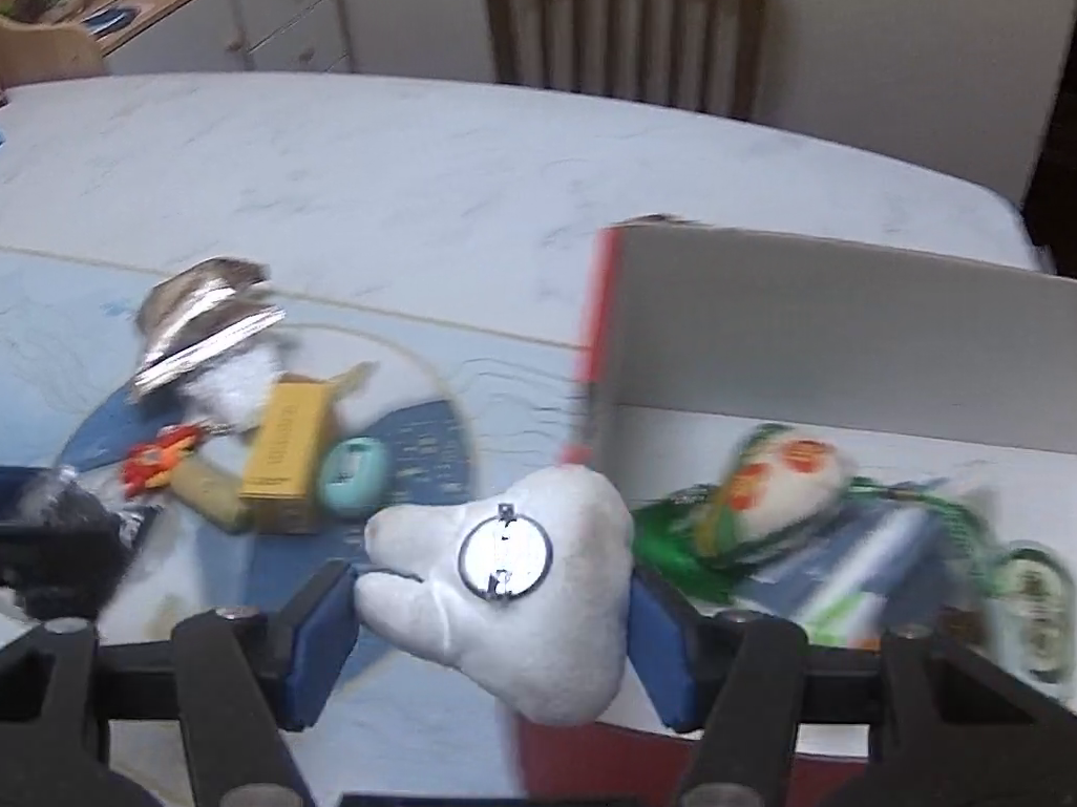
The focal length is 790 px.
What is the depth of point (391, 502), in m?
0.37
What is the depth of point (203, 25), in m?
0.99
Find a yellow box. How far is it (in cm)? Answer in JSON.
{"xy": [298, 427], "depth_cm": 36.4}
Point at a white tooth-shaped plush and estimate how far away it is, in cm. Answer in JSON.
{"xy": [549, 651], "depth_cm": 12.9}
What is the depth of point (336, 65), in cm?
137.0
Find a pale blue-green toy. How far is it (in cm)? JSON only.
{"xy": [356, 470], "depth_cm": 36.1}
